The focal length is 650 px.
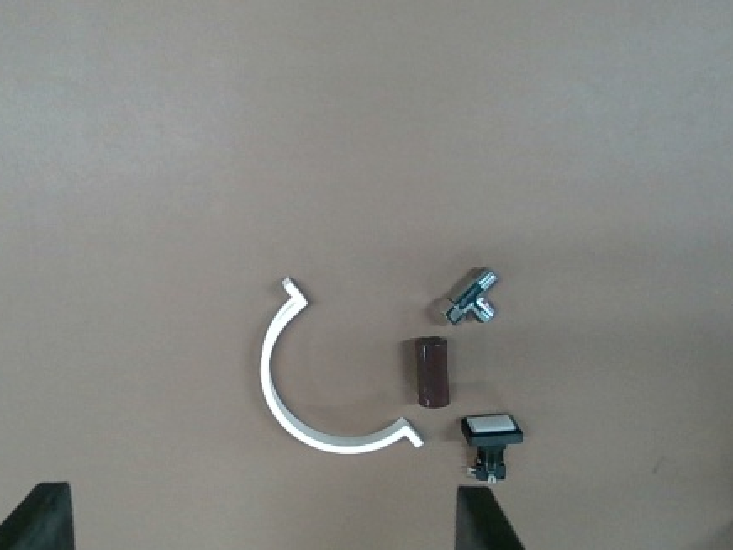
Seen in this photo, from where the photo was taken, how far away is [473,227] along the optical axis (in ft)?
2.01

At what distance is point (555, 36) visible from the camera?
0.60 m

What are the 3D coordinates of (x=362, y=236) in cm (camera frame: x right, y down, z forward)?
(-0.5, -3.6, 60.2)

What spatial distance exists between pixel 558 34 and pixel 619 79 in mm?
69

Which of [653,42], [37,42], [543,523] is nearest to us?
[37,42]

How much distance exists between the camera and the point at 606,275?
2.086 ft

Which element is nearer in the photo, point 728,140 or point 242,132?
point 242,132

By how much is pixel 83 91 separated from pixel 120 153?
62 mm

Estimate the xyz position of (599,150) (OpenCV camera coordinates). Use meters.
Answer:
(0.211, -0.114, 0.617)

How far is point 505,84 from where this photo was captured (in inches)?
23.53

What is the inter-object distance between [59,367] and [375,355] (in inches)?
11.72

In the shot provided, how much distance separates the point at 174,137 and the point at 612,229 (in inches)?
16.24

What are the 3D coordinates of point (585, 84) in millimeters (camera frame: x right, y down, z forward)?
(196, -171, 606)

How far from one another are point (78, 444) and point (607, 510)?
1.726ft

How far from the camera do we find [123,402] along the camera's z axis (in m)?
0.60

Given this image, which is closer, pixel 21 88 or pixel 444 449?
pixel 21 88

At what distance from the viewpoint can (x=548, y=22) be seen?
59.4 cm

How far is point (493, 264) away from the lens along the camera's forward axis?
2.038ft

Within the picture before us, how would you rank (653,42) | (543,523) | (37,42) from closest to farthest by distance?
(37,42), (653,42), (543,523)

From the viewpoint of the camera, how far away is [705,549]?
693mm

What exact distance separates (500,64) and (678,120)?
0.17 m

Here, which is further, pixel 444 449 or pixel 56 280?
pixel 444 449

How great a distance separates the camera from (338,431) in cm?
62.7
